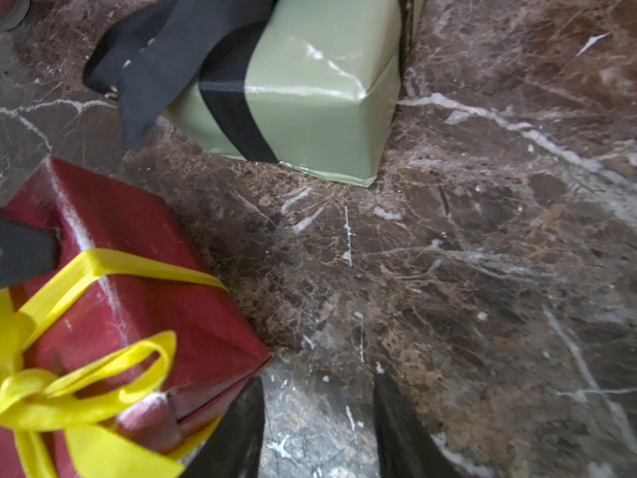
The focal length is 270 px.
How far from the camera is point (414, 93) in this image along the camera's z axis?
16.9 cm

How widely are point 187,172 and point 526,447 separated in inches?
9.75

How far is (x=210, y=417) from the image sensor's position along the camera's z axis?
11.9 centimetres

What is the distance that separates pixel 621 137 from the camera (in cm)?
13.4

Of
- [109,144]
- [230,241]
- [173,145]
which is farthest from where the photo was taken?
[109,144]

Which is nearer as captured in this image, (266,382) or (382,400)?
(382,400)

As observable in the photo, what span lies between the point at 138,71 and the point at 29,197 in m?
0.08

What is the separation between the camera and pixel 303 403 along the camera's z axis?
0.479ft

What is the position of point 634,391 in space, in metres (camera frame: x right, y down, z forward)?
(0.133, 0.060, 0.113)

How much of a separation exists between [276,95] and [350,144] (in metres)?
0.04

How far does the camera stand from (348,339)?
14.7 centimetres

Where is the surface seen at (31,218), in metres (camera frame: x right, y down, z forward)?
(-0.133, -0.009, 0.123)

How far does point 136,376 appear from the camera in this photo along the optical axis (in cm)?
9.2

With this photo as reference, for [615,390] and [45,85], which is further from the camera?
[45,85]

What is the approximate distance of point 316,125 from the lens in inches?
4.75

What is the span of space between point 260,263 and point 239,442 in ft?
0.36

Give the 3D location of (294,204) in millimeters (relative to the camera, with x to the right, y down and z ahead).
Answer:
(-15, -21, 174)

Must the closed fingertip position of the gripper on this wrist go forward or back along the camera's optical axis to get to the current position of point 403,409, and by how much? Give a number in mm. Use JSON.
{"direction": "back", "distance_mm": 19}

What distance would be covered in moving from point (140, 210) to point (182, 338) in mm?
85

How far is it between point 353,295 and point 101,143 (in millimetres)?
254

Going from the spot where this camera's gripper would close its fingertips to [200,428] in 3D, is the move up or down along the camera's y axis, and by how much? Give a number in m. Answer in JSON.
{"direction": "down", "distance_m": 0.026}

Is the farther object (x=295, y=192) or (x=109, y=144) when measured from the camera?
(x=109, y=144)

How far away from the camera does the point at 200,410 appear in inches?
4.34

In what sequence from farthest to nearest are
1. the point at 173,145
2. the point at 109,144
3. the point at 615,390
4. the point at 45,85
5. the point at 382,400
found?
the point at 45,85
the point at 109,144
the point at 173,145
the point at 615,390
the point at 382,400

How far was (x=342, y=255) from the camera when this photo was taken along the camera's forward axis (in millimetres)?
158

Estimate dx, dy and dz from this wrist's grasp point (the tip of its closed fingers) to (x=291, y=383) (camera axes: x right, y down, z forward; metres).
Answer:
(-0.016, 0.025, 0.054)

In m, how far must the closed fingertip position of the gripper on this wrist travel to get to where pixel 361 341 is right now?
0.06
